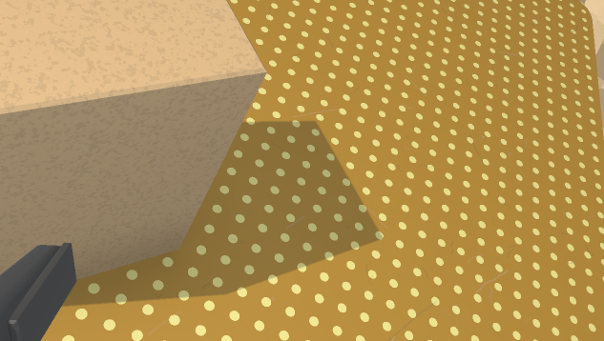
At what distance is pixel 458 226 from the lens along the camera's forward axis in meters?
0.281

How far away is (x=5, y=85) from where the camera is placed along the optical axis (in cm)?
11.7

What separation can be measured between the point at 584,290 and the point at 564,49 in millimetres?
173

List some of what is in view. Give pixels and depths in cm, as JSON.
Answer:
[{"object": "box", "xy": [70, 104], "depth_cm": 12.1}]

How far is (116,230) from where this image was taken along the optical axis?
0.183 meters

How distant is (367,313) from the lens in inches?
9.36

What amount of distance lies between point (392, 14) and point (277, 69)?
93 millimetres

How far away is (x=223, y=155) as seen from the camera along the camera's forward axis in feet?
0.568

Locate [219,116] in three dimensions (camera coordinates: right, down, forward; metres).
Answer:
(-0.021, -0.013, 0.153)

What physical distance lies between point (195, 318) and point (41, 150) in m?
0.100

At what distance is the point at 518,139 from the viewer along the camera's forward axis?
33.0cm

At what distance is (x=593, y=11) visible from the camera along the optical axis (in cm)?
43.7

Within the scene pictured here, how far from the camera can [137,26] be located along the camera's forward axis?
0.451 ft

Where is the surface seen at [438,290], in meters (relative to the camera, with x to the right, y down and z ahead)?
(0.057, 0.050, 0.257)
